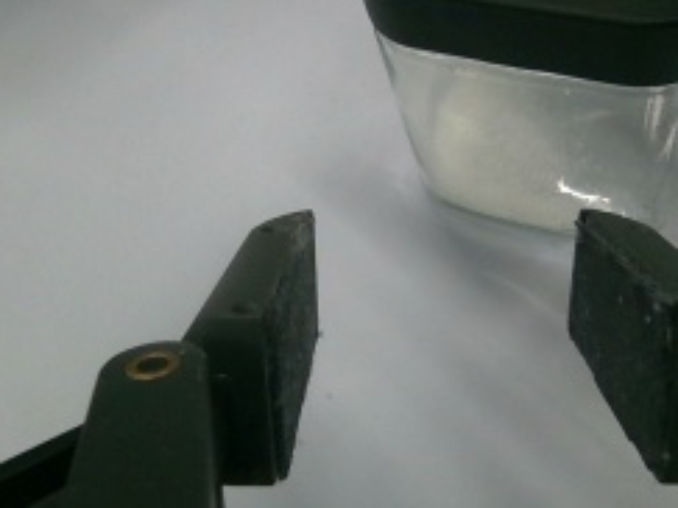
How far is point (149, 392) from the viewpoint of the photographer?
2.60 inches

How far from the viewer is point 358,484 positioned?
0.150m

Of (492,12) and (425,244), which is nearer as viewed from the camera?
(492,12)

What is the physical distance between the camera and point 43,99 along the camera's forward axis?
0.850 ft

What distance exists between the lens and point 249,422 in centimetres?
7.4

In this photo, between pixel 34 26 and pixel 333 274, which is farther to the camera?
pixel 34 26

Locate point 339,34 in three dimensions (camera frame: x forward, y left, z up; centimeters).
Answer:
(22.7, 0.0, 8.3)

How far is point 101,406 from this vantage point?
0.211 ft

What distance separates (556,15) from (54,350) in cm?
17.5

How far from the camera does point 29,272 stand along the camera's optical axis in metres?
0.216

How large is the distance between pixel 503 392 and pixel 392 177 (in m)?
0.075

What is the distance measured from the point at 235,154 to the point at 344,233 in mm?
55

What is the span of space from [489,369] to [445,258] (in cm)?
3.5

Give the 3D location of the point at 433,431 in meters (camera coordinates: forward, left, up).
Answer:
(0.150, -0.024, -0.044)

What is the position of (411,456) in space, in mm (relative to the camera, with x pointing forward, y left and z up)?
(149, -18, -49)

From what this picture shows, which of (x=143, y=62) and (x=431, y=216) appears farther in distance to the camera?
(x=143, y=62)

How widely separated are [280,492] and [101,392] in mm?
100

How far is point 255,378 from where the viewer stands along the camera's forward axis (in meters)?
0.072

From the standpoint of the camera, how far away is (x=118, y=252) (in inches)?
8.22

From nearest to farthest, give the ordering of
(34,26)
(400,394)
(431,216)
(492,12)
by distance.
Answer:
(492,12), (400,394), (431,216), (34,26)

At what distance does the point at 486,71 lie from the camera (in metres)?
0.117

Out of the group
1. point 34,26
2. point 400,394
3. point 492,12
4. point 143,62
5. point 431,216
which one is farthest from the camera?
point 34,26

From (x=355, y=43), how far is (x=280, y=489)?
15.3 centimetres
